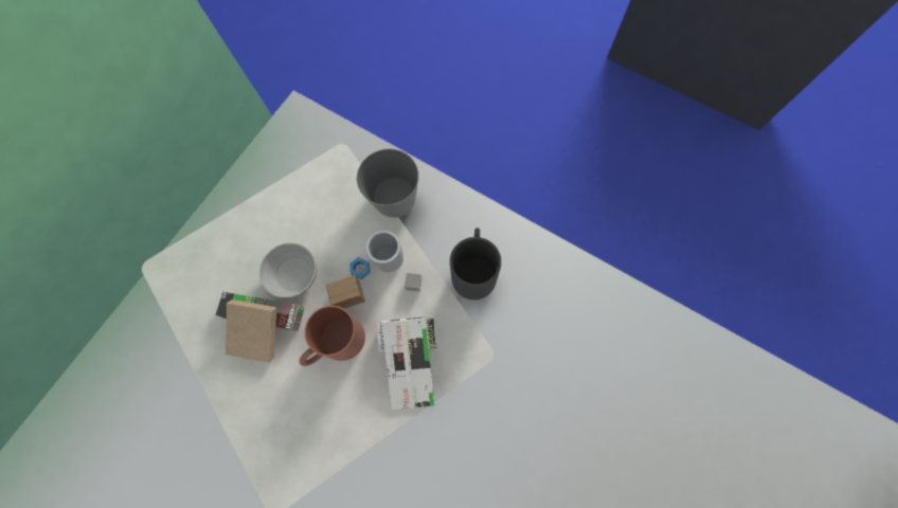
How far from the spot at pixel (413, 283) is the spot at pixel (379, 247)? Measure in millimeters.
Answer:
95
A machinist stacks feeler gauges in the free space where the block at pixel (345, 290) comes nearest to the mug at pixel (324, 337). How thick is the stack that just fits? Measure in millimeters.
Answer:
10
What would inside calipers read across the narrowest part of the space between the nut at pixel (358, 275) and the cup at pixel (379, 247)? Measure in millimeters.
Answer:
9
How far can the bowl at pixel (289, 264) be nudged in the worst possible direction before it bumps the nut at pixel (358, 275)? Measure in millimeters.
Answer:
56
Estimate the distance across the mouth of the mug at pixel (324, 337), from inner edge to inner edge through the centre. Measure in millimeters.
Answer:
73
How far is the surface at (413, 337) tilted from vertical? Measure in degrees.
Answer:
65
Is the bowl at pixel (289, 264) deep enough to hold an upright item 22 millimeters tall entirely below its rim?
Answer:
Yes.
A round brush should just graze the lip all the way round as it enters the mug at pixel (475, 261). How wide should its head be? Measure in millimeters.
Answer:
73
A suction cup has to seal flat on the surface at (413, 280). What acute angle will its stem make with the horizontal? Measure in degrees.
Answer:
89
